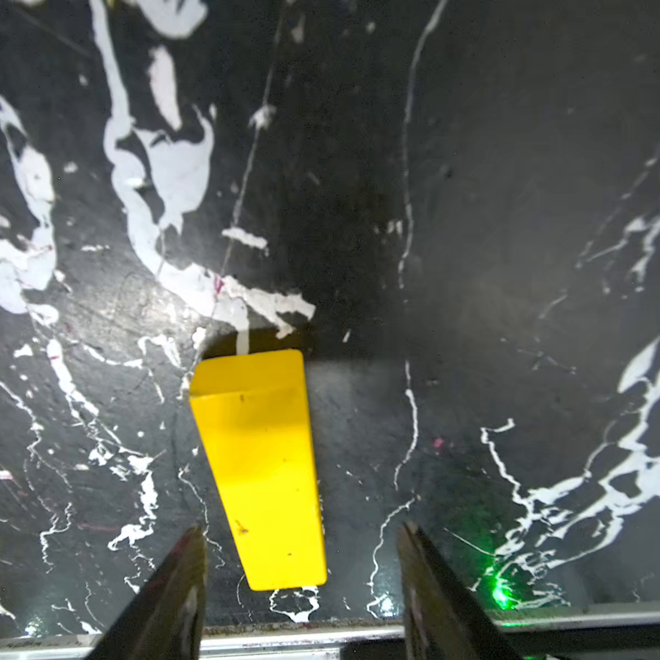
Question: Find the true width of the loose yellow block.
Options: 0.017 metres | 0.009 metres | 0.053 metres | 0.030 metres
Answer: 0.030 metres

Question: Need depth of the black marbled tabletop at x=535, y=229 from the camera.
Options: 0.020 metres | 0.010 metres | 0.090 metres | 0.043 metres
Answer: 0.090 metres

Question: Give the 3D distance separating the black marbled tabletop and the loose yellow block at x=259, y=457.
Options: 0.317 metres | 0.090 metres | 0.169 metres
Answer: 0.090 metres

